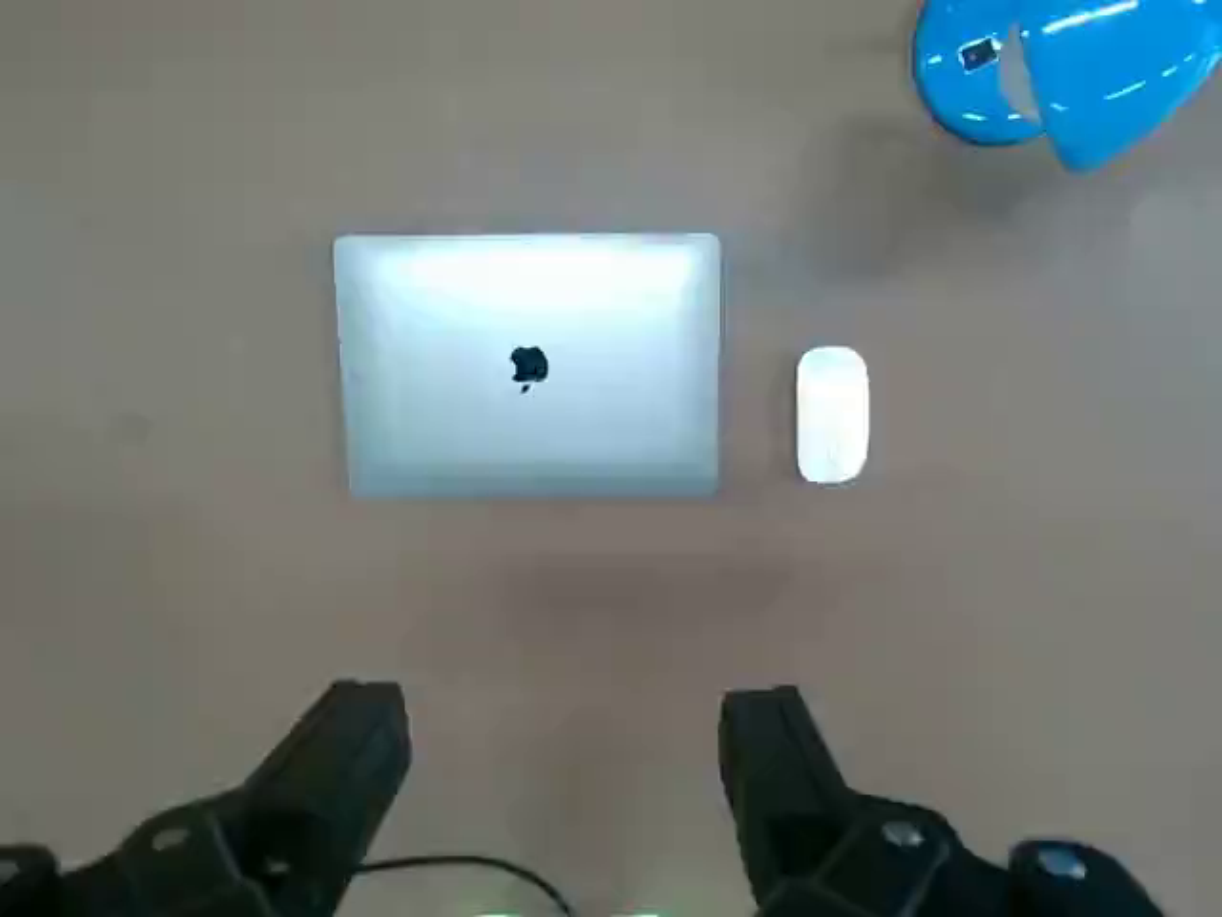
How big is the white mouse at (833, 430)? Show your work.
Real span ~ 11.3 cm
Edge pixels: (833, 346), (833, 484)
Apparent span = 484 - 346 = 138 px
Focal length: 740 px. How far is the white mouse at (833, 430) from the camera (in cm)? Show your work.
Depth = focal length * real span / apparent span = 740 * 11.3 / 138 = 60.6 cm
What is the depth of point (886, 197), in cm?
58.5
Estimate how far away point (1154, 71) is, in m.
0.307
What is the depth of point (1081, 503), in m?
0.630
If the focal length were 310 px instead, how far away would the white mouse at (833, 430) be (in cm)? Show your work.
Depth = focal length * real span / apparent span = 310 * 11.3 / 138 = 25.4 cm
